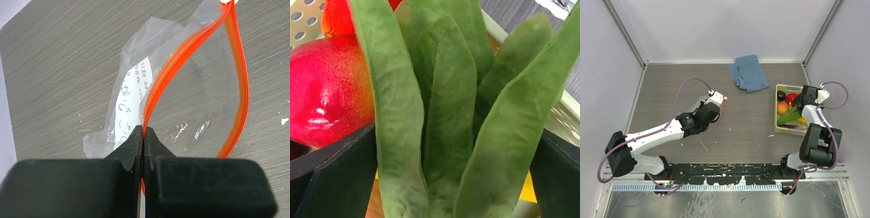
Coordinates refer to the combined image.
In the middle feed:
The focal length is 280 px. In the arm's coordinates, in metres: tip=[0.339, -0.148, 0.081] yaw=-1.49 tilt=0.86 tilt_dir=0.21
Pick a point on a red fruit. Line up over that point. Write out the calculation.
Red fruit: at (319, 93)
Spot straight below the gripper: (452, 129)
Offset right in the image: about -0.076 m
Offset up in the image: about 0.019 m
Image right, in the arm's axes = (cos(yaw), sin(yaw)) = (cos(-1.49), sin(-1.49)) = (0.081, -0.997)
Image up, in the arm's axes = (-sin(yaw), cos(yaw)) = (0.997, 0.081)
Move = offset right * image right + offset up * image up = -0.076 * (0.081, -0.997) + 0.019 * (0.997, 0.081) = (0.013, 0.077) m
New position = tip + move = (0.339, -0.148) + (0.013, 0.077) = (0.352, -0.071) m
Distance to move = sqrt(0.013^2 + 0.077^2) = 0.078 m
Lined up already (within 0.02 m)? 0.078 >= 0.02, so no
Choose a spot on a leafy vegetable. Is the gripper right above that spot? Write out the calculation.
Leafy vegetable: at (445, 100)
Spot straight below the gripper: (452, 129)
Offset right in the image: about 0.003 m
Offset up in the image: about 0.017 m
Image right, in the arm's axes = (cos(yaw), sin(yaw)) = (cos(-1.49), sin(-1.49)) = (0.081, -0.997)
Image up, in the arm's axes = (-sin(yaw), cos(yaw)) = (0.997, 0.081)
Move = offset right * image right + offset up * image up = 0.003 * (0.081, -0.997) + 0.017 * (0.997, 0.081) = (0.017, -0.002) m
New position = tip + move = (0.339, -0.148) + (0.017, -0.002) = (0.356, -0.150) m
Distance to move = sqrt(0.017^2 + (-0.002)^2) = 0.017 m
Lined up (within 0.02 m)? 0.017 < 0.02, so yes
